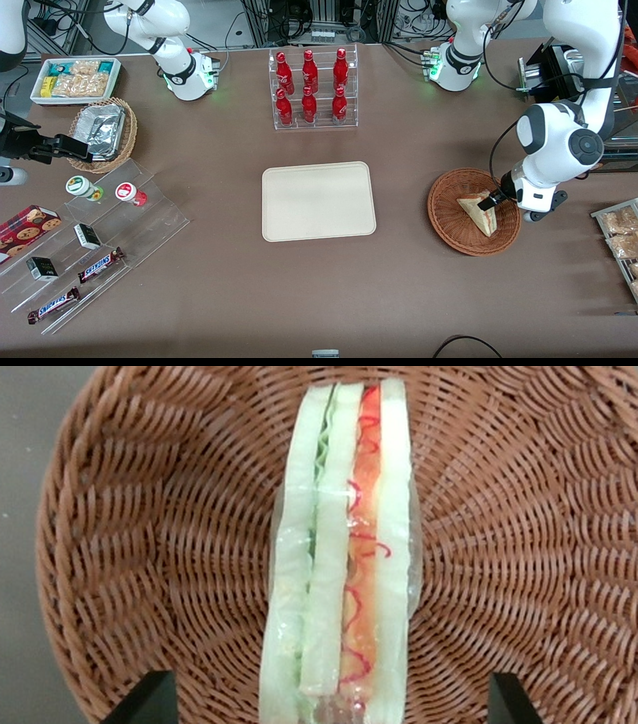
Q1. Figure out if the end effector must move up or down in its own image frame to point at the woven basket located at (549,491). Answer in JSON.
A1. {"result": "up"}

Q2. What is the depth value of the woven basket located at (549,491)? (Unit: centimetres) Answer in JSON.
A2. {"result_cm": 27.2}

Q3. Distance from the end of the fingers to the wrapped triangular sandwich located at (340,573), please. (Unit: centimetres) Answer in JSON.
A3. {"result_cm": 3.8}

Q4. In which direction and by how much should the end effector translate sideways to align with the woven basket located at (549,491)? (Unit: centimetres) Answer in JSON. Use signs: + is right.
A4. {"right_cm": 10.3}

